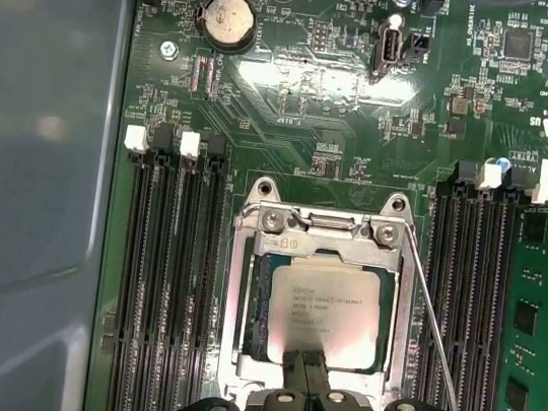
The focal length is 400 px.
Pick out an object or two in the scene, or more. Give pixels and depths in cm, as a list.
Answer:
- green memory module [527, 330]: 14.8 cm
- thin lever rod [435, 331]: 16.4 cm
- round coin-cell battery [230, 21]: 16.1 cm
- cpu [326, 304]: 15.8 cm
- green motherboard [291, 107]: 16.7 cm

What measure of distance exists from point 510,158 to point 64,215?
6.91 inches

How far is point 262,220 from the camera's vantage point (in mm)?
161

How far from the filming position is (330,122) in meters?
0.17

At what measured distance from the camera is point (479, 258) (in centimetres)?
16.3

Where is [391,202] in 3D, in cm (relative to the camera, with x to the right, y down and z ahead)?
(4.8, -0.1, 16.6)

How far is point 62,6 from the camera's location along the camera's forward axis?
11.9 centimetres

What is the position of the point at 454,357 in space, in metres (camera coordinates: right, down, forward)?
(0.074, 0.062, 0.164)

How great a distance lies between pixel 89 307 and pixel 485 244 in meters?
0.16

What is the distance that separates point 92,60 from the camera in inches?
5.57

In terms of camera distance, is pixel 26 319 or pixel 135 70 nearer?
pixel 26 319

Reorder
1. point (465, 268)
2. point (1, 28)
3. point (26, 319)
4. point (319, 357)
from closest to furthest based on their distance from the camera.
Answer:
point (1, 28)
point (26, 319)
point (319, 357)
point (465, 268)

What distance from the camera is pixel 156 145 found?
0.484ft

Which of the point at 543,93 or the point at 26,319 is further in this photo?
the point at 543,93

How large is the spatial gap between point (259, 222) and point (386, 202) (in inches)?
2.09

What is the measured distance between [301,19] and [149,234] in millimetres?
109

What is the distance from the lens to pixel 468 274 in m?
0.16

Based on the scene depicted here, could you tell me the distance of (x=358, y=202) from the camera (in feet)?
0.55
